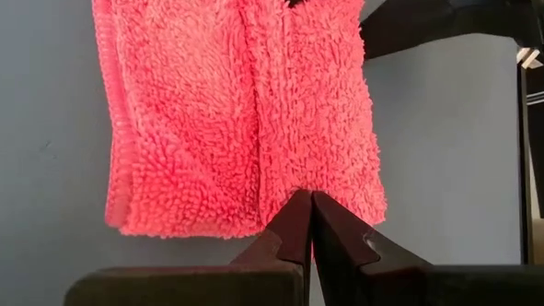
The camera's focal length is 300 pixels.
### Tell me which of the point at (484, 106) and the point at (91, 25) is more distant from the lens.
the point at (484, 106)

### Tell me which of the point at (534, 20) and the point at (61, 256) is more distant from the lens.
the point at (534, 20)

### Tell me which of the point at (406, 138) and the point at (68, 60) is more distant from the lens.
the point at (406, 138)

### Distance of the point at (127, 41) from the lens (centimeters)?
roughly 10 centimetres

